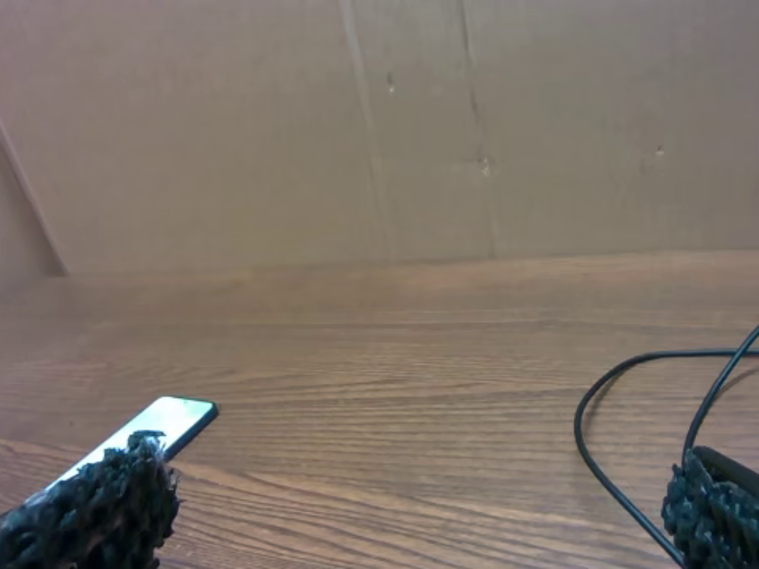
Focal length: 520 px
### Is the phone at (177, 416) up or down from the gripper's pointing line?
Move down.

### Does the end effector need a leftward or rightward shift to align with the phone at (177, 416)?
Confirmed: left.

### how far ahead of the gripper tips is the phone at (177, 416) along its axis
It's 286 mm.

